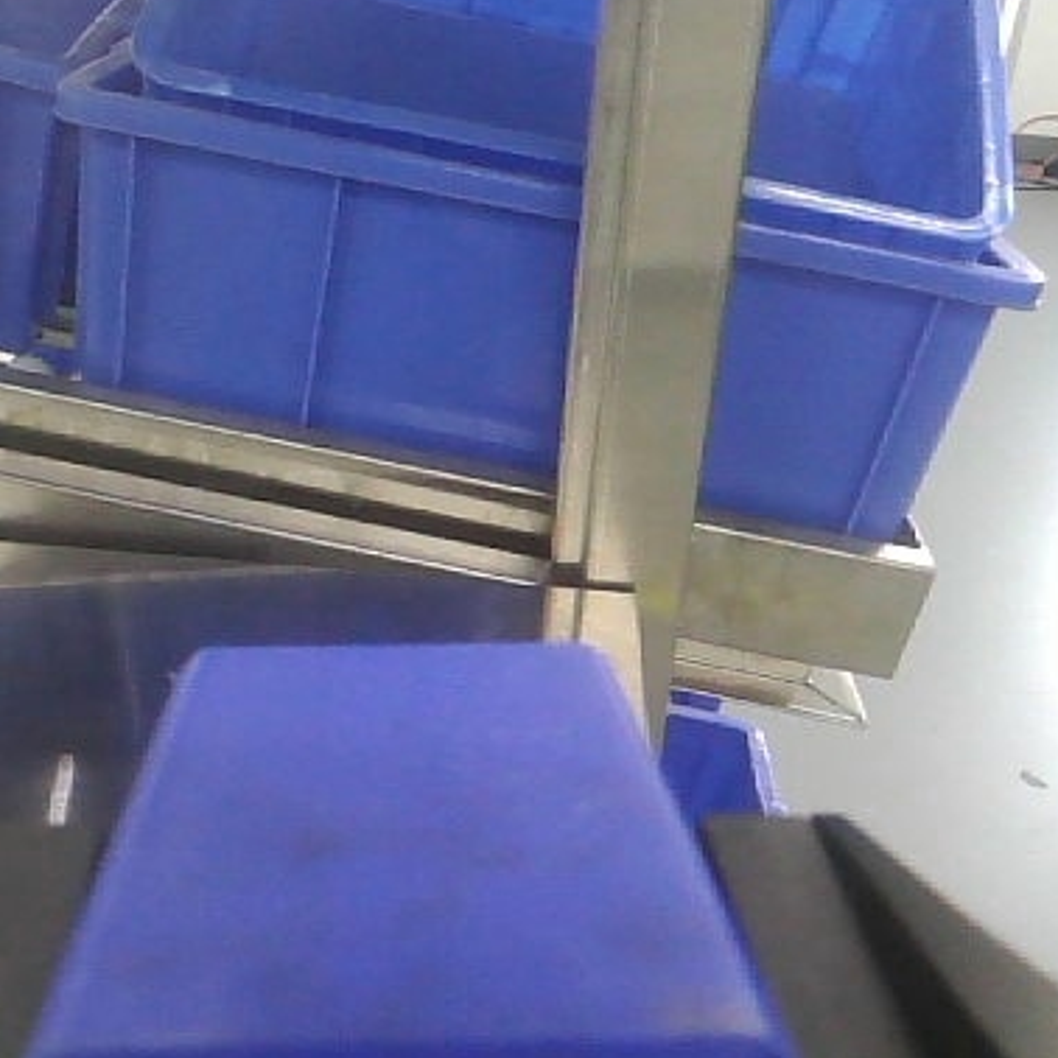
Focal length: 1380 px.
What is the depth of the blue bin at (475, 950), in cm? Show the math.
Actual span ≈ 4.0 cm
Edge pixels: (68, 950), (743, 950)
Span in pixels = 743 - 68 = 675 px
Distance from the camera = focal length * actual span / span in pixels = 1380 * 4.0 / 675 = 8.2 cm
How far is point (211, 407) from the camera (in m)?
0.719
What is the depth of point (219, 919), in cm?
8.6
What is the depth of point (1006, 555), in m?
2.216
